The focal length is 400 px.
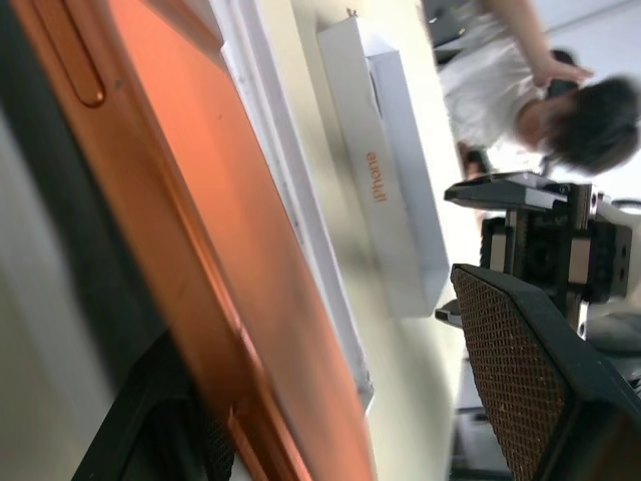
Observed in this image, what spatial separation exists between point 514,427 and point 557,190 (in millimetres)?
155

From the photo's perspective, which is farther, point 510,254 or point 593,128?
point 593,128

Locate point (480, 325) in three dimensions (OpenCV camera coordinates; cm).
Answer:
(3.4, 1.8, 8.5)

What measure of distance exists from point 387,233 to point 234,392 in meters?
0.24

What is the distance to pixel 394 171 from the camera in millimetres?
281

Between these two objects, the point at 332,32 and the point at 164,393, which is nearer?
the point at 164,393

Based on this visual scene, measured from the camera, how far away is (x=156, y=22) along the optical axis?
0.08m

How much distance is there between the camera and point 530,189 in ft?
0.59

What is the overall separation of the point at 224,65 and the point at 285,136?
0.217 ft

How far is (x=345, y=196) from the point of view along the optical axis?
0.875 ft

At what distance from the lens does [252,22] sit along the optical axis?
0.18 metres

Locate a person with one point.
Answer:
(522, 91)

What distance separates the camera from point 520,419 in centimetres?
6.7

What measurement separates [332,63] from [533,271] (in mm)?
188

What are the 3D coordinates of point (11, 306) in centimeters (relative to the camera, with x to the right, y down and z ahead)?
(-6.3, 1.3, 8.0)

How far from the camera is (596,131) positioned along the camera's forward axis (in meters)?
0.92

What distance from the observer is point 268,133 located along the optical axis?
0.19 m
